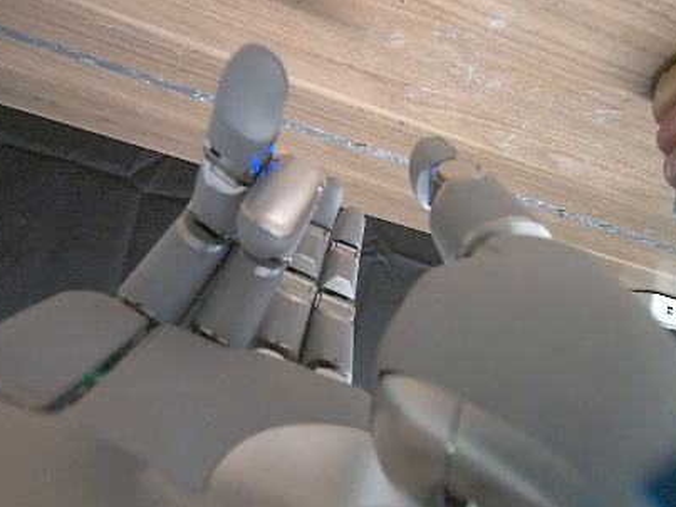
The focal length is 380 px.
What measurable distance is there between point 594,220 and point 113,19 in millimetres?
503

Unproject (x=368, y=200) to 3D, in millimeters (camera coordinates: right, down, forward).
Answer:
(42, -73, 567)

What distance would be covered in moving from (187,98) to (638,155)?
380 mm

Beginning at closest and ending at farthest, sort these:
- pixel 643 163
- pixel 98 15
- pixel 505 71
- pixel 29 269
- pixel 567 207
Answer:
1. pixel 505 71
2. pixel 98 15
3. pixel 643 163
4. pixel 567 207
5. pixel 29 269

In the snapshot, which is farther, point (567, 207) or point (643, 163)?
point (567, 207)

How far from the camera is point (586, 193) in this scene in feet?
1.258

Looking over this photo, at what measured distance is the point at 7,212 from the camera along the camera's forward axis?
1.660ft

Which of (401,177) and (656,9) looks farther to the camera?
(401,177)

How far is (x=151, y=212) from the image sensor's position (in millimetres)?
554

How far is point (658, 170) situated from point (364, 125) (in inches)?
8.98

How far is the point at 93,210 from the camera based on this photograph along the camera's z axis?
0.534 m

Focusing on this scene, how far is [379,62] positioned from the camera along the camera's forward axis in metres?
0.249

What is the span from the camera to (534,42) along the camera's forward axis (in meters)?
0.210

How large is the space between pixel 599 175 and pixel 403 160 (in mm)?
166

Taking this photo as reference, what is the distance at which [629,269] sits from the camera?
0.626 meters

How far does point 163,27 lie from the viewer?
10.10 inches

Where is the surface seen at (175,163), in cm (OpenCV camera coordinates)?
(-25.6, -13.0, 56.5)

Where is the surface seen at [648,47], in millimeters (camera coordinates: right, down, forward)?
(150, -93, 200)

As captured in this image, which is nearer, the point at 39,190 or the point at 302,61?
the point at 302,61

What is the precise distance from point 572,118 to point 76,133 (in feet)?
2.008

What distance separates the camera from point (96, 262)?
529mm

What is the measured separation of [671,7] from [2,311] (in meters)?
0.723

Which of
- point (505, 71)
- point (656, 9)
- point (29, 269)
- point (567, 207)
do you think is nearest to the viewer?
point (656, 9)
